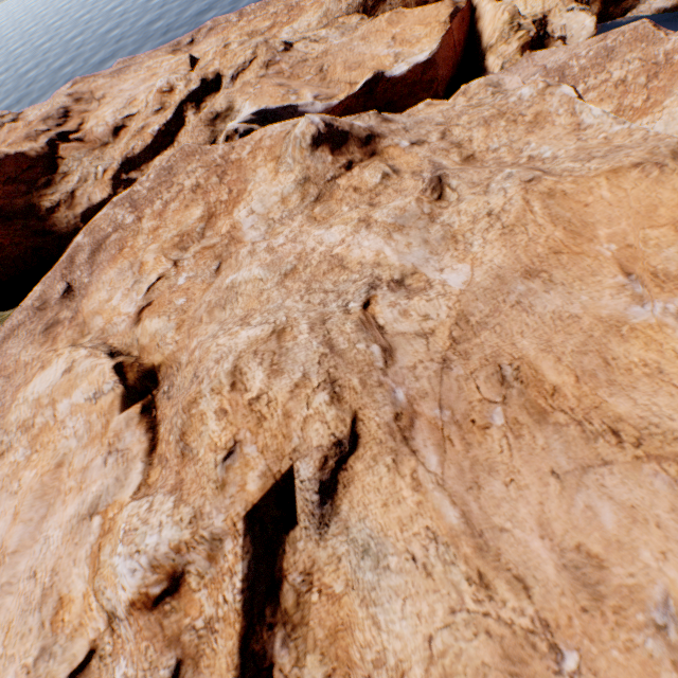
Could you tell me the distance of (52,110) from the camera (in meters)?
37.7

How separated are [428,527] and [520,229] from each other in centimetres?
1201

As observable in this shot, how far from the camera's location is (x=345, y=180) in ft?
69.7

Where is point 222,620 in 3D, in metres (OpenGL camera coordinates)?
(-3.50, -8.49, -10.23)

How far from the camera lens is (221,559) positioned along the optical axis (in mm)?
10812

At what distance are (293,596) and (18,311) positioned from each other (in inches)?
934

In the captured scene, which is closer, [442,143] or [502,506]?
[502,506]

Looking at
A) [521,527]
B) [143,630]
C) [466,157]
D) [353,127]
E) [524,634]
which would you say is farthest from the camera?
[353,127]

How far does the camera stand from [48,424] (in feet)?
51.6

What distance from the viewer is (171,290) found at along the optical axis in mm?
20281

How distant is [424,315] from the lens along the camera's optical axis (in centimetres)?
1391

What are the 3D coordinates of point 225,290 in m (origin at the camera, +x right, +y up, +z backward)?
(-6.35, 2.69, -18.91)

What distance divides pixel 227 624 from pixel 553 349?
1400 centimetres

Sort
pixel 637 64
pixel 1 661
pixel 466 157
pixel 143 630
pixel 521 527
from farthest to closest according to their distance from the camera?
pixel 637 64 → pixel 466 157 → pixel 1 661 → pixel 143 630 → pixel 521 527

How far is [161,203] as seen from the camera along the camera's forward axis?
934 inches

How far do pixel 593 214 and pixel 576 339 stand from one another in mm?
5479

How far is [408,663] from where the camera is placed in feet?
29.0

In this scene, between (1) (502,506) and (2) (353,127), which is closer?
(1) (502,506)

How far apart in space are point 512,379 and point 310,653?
10965 mm

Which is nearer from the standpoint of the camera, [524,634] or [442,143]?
[524,634]

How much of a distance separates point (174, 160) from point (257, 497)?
25.2m

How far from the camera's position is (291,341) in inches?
525

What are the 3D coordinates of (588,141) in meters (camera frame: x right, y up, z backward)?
(12.66, 10.03, -17.20)
